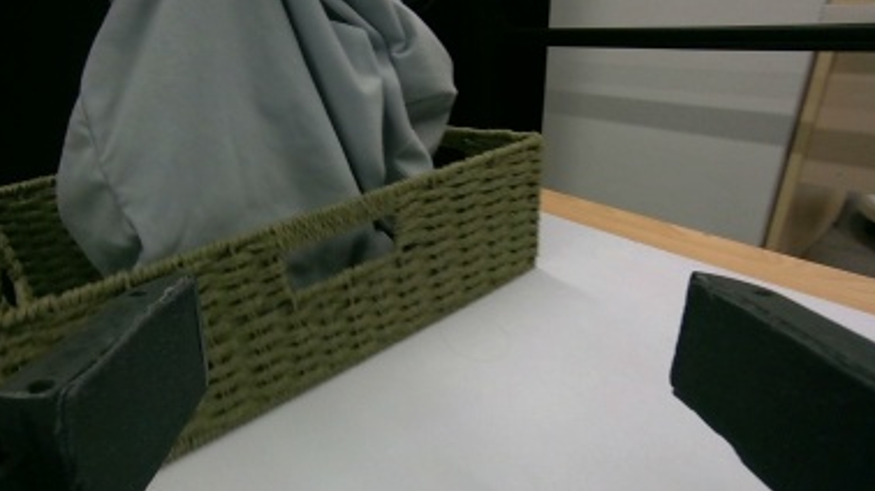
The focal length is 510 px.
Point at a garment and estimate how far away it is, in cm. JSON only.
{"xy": [265, 100], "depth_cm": 29.3}
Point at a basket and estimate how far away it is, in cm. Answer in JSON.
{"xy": [285, 334], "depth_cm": 31.4}
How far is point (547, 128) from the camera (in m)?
1.747
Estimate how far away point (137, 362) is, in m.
0.072
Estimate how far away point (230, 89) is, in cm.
28.1
